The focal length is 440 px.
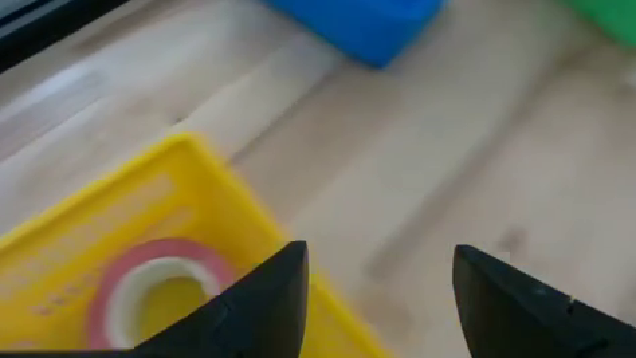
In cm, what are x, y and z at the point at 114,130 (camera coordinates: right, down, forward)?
(-11.6, -2.8, 25.5)

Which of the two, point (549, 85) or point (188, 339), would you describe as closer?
point (188, 339)

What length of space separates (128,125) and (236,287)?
8.13 inches

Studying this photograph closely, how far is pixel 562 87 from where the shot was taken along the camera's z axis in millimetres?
280

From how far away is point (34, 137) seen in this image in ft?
0.82

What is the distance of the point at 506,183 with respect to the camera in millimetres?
246

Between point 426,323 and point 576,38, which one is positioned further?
point 576,38

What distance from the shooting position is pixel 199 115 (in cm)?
26.1

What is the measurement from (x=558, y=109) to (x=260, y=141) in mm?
190

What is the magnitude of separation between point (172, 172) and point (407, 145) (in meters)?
0.13

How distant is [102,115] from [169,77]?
45mm

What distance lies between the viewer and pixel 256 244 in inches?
8.06

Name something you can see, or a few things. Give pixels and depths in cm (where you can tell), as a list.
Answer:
- red tape roll [157, 292]: 21.2 cm
- yellow tray [30, 291]

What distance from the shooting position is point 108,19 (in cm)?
29.5

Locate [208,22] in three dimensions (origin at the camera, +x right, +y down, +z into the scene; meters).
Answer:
(-0.073, -0.106, 0.297)

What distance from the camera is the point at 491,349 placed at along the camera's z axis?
0.08 metres

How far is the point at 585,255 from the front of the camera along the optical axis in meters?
0.23

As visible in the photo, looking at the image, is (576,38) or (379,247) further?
(576,38)
